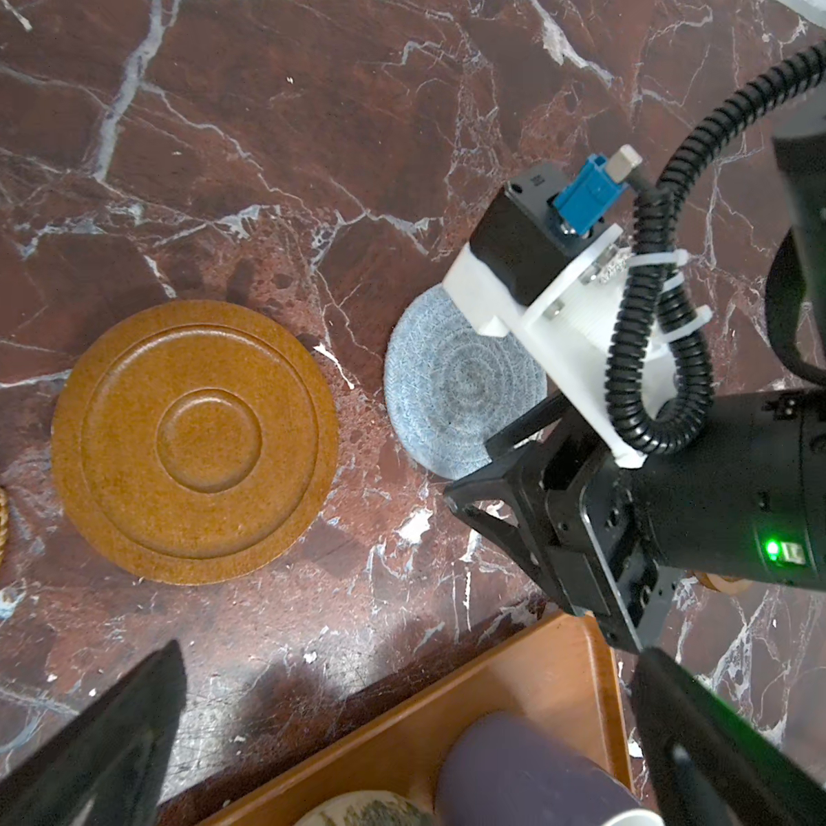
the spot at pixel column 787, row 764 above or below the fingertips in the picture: below
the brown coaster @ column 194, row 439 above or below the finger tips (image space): above
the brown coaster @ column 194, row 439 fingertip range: 138 mm
